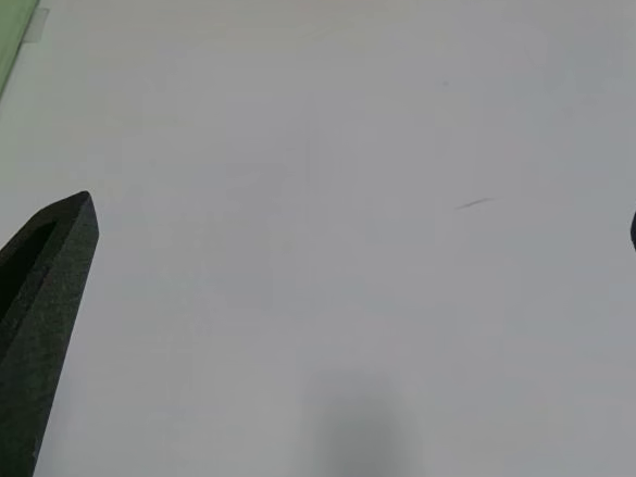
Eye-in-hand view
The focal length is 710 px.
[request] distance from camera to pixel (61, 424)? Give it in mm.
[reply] Depth: 200 mm.
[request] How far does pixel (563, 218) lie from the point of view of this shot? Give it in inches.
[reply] It's 12 in away.
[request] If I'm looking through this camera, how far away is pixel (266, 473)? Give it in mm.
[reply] The depth is 200 mm.
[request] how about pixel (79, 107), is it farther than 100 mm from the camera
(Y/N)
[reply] Y
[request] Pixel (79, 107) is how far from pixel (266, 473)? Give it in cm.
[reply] That's roughly 18 cm.
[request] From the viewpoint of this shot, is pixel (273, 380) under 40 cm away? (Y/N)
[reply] Y
